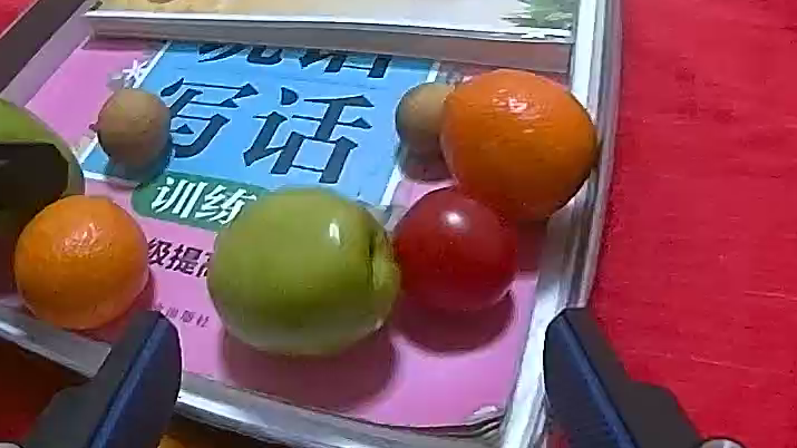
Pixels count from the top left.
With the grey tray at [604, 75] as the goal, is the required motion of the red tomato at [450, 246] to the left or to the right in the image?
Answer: Right.
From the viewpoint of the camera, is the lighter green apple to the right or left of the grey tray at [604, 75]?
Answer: Left.
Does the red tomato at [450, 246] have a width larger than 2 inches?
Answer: No.
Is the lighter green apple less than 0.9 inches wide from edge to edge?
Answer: No.
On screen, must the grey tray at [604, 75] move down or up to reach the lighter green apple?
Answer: Down.
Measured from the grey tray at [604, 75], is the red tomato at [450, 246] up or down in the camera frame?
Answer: Down.
